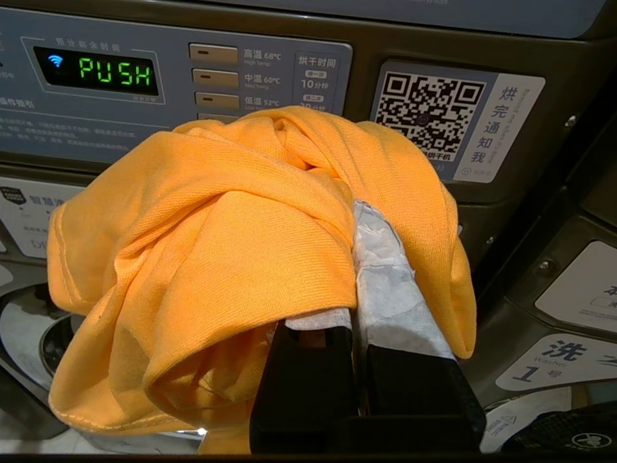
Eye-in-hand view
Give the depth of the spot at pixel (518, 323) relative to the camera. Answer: Somewhere near 440mm.
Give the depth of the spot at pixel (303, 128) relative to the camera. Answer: Somewhere near 150mm.
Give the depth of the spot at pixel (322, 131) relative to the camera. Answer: Somewhere near 148mm.
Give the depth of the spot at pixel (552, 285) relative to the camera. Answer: Somewhere near 388mm.
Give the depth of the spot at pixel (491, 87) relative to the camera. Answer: Somewhere near 252mm.
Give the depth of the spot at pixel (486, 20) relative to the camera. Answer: Somewhere near 221mm.
